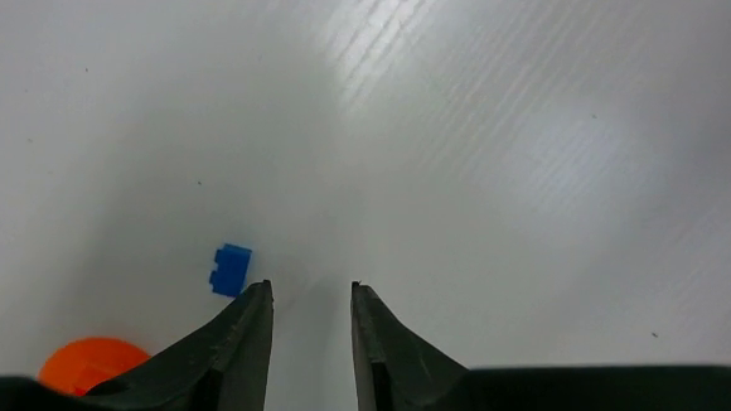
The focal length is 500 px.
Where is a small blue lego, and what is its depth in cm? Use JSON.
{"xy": [228, 279], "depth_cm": 16.6}
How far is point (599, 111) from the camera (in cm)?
16.4
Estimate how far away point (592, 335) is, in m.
0.187
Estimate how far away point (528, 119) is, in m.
0.163
